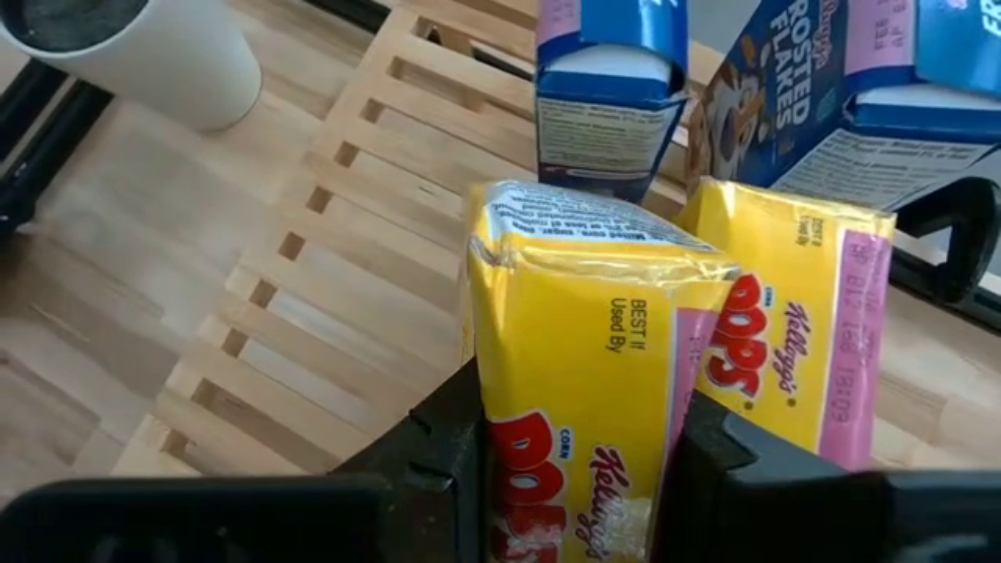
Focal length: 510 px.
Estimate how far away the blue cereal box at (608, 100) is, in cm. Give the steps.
Real span ≈ 3.6 cm
Endpoints: (537, 100), (684, 100)
Apparent span = 684 − 537 = 147 px
Depth = focal length × real span ÷ apparent span = 510 × 3.6 ÷ 147 = 12.5 cm
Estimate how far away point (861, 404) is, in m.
0.098
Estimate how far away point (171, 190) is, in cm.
45.0
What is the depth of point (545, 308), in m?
0.069
